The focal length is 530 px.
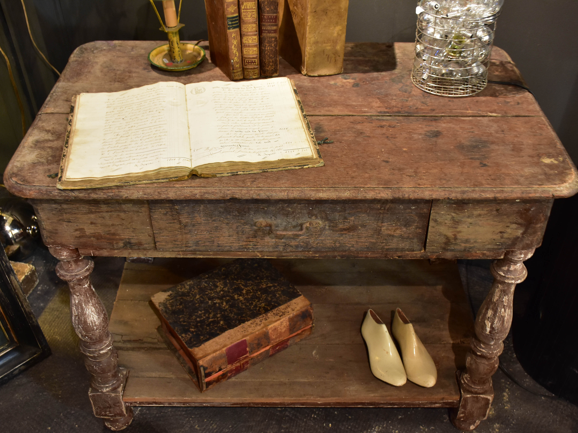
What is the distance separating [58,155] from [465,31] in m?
0.88

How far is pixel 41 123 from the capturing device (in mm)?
1084

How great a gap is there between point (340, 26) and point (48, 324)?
4.12 feet

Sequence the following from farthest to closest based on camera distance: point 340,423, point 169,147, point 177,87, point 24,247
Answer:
point 24,247 > point 340,423 > point 177,87 > point 169,147

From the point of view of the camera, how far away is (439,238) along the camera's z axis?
1.01 m

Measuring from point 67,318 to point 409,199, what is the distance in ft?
4.05

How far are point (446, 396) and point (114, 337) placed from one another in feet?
2.88

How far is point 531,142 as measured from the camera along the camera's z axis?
103 cm

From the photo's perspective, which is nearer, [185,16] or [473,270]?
[185,16]

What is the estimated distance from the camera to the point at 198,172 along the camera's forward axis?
3.07ft

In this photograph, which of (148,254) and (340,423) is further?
(340,423)

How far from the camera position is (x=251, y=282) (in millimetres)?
1484

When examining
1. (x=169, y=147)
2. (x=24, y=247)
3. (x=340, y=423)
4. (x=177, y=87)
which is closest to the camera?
(x=169, y=147)

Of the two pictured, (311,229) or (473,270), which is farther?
(473,270)

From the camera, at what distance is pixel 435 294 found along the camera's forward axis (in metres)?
1.56

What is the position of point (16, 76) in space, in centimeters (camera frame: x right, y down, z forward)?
(-89, -46, 176)

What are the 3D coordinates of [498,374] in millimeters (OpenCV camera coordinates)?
(610, 458, 1537)

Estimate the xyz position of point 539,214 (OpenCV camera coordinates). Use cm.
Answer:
(46, 0, 96)

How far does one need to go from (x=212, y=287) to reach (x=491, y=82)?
89 cm

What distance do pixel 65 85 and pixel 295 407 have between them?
1.00 metres

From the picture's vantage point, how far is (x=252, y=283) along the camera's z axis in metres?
1.48

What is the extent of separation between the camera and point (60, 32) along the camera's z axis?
158 cm

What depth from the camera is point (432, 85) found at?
3.96 feet
